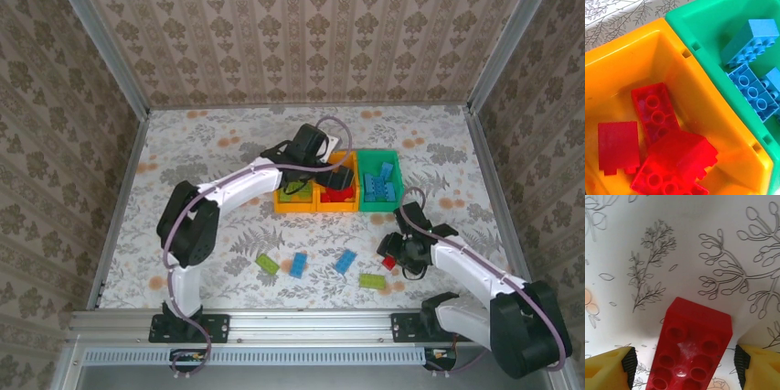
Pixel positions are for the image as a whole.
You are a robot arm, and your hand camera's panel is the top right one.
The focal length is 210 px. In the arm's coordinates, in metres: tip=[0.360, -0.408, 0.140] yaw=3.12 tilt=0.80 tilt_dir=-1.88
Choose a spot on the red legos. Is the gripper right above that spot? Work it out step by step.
Red legos: pixel (671, 165)
Going straight down, the gripper lands at: (656, 188)
Gap right in the picture ~ 0.010 m
Gap up in the picture ~ 0.019 m
Picture right, in the arm's axes = (cos(yaw), sin(yaw)) = (cos(3.12), sin(3.12)) = (-1.000, 0.022)
Picture up, in the arm's axes = (-sin(yaw), cos(yaw)) = (-0.022, -1.000)
Move = gap right * picture right + gap up * picture up = 0.010 * (-1.000, 0.022) + 0.019 * (-0.022, -1.000) = (-0.010, -0.019) m
New position = tip + move = (0.360, -0.408) + (-0.010, -0.019) = (0.350, -0.427) m
Length of the move = sqrt((-0.010)**2 + (-0.019)**2) = 0.021 m
Lined up (within 0.02 m)? 0.021 >= 0.02, so no
